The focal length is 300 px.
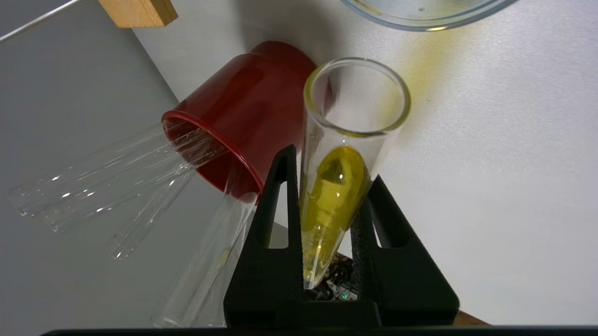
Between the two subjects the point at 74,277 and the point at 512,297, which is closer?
the point at 512,297

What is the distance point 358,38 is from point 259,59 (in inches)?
2.45

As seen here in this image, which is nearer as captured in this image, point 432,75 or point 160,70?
point 432,75

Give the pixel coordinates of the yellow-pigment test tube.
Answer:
(343, 164)

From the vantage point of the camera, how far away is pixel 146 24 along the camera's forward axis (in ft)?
0.39

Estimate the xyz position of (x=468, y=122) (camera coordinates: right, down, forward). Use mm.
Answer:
(101, -25, 175)

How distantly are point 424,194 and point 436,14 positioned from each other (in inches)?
6.59

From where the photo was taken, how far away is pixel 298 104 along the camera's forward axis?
0.19m

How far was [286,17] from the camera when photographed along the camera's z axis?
0.629 ft

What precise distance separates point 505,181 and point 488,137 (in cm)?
3.7

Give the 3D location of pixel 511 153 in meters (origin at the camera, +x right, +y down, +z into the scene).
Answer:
(0.125, -0.007, 0.174)

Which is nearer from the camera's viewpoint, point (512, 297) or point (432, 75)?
point (432, 75)

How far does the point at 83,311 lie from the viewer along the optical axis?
358 millimetres

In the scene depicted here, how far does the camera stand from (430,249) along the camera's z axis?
30.3 cm

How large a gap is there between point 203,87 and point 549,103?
184mm

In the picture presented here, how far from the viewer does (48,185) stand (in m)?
0.30

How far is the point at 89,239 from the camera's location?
344 millimetres

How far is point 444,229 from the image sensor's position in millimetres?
264
